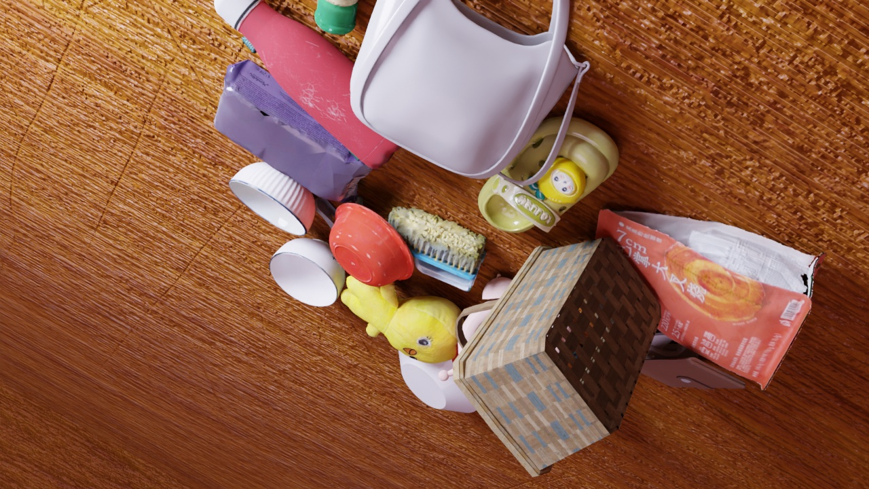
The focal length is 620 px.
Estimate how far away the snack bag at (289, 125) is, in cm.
75.8
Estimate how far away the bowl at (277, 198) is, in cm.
82.2
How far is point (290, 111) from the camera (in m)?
0.70
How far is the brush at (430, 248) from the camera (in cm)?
80.6
